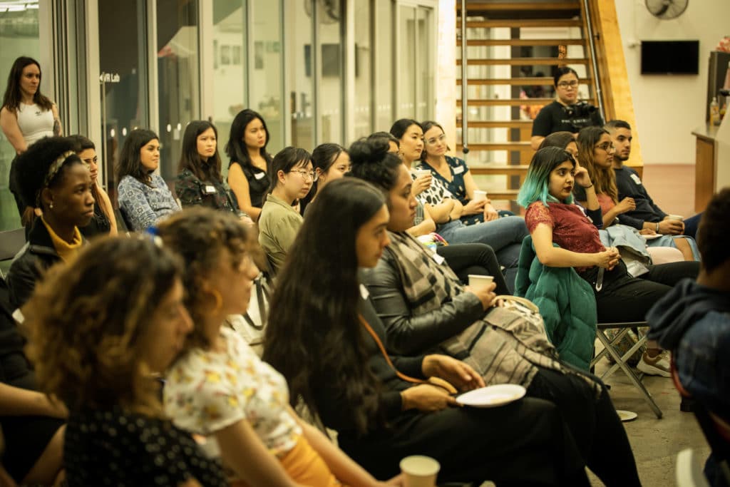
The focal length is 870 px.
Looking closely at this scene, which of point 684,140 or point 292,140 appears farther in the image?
point 684,140

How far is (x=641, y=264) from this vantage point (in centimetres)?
463

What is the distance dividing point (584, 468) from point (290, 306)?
95 cm

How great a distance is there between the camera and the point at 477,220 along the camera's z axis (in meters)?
5.85

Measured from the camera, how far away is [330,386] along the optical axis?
229 cm

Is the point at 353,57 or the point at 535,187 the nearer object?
the point at 535,187

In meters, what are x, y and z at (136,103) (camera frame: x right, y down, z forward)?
(-1.87, -1.15, 7.09)

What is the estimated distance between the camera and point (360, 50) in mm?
11641

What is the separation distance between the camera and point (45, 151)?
9.94ft

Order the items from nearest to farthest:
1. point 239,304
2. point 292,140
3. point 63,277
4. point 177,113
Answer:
point 63,277, point 239,304, point 177,113, point 292,140

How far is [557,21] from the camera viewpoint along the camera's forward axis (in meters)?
12.0

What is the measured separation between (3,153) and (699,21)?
15.4m

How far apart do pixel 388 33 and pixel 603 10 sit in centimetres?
309

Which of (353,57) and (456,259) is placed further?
(353,57)

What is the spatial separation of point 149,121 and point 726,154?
5500mm

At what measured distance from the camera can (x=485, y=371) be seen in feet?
9.28

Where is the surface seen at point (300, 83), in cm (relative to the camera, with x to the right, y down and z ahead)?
(-78, -193, 1047)

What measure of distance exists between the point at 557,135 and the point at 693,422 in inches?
77.3

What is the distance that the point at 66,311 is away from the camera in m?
1.55

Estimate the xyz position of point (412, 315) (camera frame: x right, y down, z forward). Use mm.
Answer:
(155, 236, 2842)

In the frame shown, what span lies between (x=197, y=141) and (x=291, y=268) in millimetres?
3662

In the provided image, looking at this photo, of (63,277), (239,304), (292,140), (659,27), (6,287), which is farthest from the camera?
(659,27)

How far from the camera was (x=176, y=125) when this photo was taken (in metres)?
7.80
